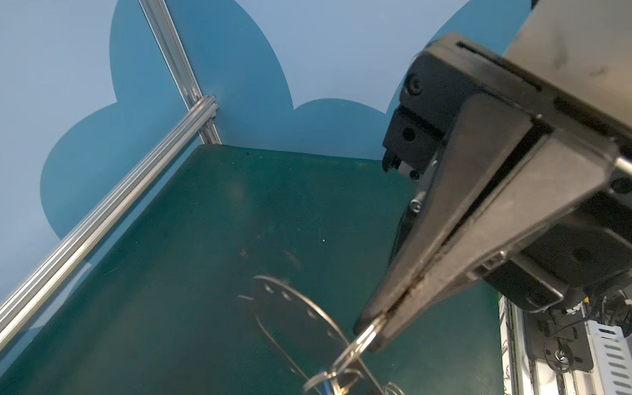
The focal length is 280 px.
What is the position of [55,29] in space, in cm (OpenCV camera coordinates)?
(-40.1, -23.8, 48.5)

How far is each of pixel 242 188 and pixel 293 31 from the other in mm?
310

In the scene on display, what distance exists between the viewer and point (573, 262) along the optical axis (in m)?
0.103

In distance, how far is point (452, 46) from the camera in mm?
112

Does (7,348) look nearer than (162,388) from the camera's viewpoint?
No

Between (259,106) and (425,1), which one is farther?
(259,106)

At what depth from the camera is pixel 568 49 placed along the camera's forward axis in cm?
9.7

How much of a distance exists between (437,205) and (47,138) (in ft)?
2.008

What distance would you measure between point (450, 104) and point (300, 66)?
573 mm

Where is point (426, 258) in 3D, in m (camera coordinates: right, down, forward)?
(0.033, 0.018, 0.083)

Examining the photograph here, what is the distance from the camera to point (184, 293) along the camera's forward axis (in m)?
0.475

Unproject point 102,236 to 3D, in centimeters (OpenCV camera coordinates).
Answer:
(-39.2, 6.8, 52.3)

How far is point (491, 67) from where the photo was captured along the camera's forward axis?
0.106 m

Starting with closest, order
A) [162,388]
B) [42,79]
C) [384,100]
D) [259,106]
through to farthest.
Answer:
[162,388]
[42,79]
[384,100]
[259,106]

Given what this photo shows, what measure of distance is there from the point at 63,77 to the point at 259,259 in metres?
0.417

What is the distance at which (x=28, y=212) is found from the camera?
455mm

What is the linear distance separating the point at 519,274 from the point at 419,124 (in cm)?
7.3

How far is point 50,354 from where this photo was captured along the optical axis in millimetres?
422

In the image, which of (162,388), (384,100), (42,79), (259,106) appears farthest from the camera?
(259,106)

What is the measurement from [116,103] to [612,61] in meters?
0.694

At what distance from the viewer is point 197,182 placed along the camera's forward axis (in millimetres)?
678

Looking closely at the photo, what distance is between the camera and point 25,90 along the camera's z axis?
1.479ft

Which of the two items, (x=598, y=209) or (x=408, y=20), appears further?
(x=408, y=20)
